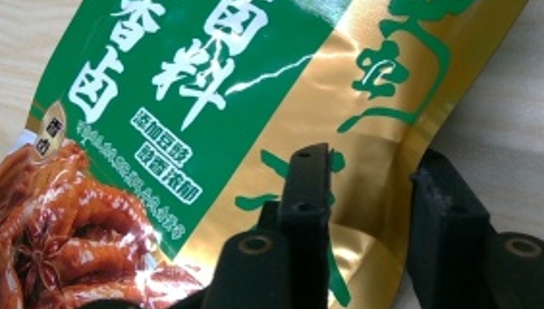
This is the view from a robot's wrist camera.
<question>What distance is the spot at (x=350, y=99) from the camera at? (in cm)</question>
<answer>The camera is 11 cm from the spot at (x=350, y=99).</answer>
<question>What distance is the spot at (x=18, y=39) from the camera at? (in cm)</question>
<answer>The camera is 20 cm from the spot at (x=18, y=39).</answer>
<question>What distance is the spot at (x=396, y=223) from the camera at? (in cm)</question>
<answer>The camera is 9 cm from the spot at (x=396, y=223).</answer>
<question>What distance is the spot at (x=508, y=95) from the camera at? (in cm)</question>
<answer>The camera is 10 cm from the spot at (x=508, y=95).</answer>
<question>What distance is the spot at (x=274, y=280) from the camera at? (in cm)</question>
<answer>The camera is 6 cm from the spot at (x=274, y=280).</answer>
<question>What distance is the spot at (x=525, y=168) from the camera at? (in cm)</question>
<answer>The camera is 10 cm from the spot at (x=525, y=168).</answer>
